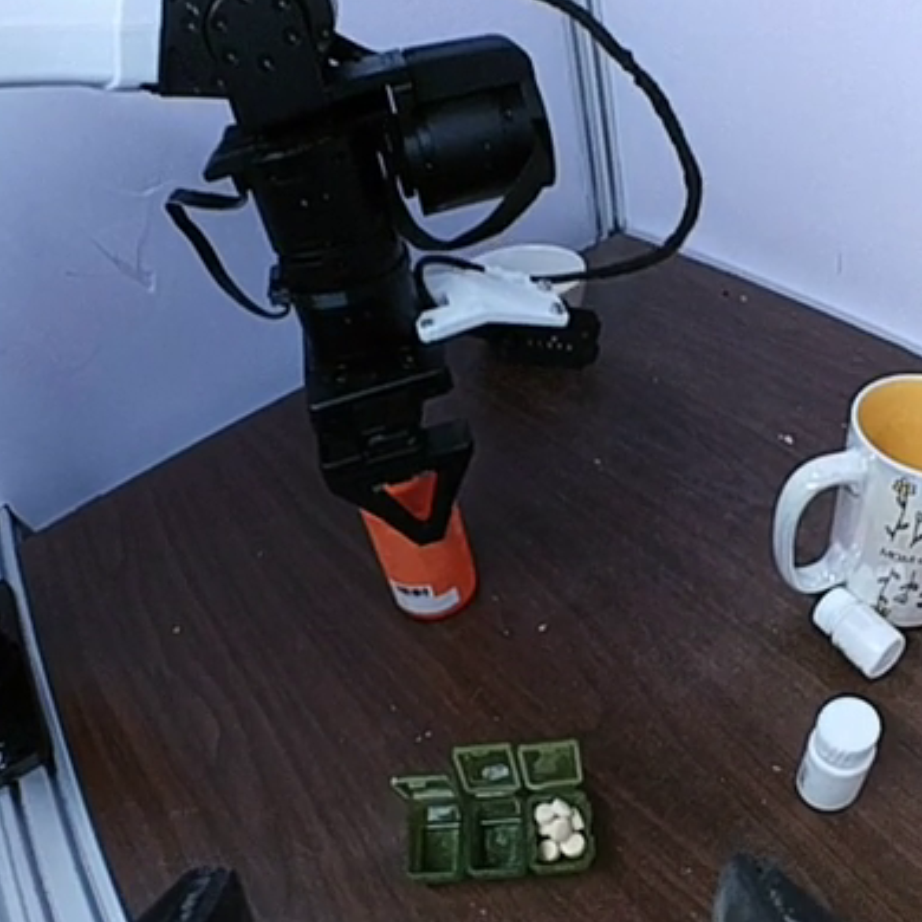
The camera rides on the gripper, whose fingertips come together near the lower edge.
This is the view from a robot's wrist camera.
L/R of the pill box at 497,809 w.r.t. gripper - Right.
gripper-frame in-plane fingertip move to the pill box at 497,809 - Right 1 centimetre; down 21 centimetres.
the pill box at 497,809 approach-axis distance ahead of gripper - 21 centimetres.
